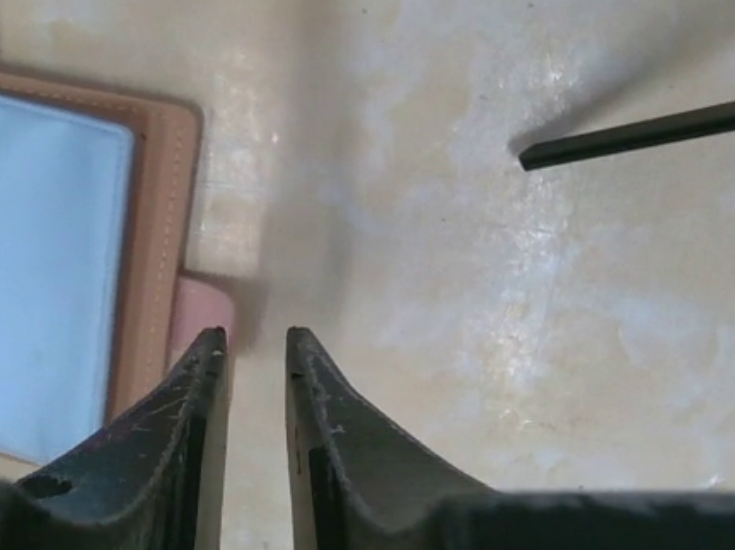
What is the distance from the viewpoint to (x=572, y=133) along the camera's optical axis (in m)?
0.167

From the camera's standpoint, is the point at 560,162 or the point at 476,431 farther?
the point at 476,431

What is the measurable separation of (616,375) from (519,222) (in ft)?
0.155

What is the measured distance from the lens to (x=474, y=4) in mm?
156

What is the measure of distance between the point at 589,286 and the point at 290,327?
0.071 metres

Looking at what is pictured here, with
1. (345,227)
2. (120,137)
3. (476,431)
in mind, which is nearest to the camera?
(120,137)

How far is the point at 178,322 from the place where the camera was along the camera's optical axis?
0.183 meters

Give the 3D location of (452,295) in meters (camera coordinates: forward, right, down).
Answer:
(0.182, 0.020, 0.005)

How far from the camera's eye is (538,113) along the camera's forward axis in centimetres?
16.5

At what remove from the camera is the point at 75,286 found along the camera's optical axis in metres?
0.166

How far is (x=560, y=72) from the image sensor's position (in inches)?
6.37

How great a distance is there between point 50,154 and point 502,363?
0.118m

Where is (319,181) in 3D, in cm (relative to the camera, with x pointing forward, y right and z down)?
(17.1, -1.2, -2.2)

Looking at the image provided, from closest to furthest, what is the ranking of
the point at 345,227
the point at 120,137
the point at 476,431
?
the point at 120,137
the point at 345,227
the point at 476,431

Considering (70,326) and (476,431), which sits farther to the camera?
(476,431)

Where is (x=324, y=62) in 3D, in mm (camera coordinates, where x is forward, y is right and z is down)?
(161, -10, -47)

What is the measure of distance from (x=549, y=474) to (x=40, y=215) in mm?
144

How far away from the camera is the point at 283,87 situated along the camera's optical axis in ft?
0.534

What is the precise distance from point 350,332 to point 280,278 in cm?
2.2

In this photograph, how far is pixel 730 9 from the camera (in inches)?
6.18

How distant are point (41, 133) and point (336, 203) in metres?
0.068

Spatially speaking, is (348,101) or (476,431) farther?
(476,431)

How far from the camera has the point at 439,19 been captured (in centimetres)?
15.7
